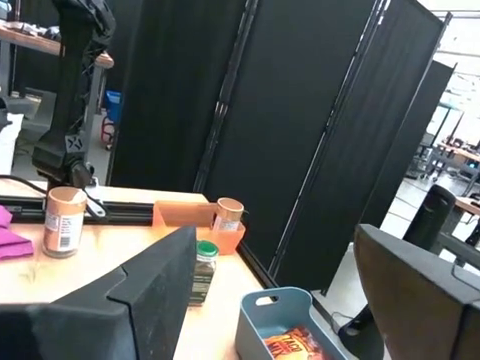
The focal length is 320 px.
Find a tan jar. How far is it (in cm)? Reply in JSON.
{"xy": [66, 198], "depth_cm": 53.2}
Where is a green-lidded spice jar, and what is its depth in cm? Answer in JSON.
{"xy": [206, 248], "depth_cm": 52.7}
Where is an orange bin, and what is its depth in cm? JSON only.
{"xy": [175, 214], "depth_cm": 76.3}
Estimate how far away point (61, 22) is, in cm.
53.1
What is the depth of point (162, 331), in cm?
7.5
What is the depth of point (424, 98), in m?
2.60
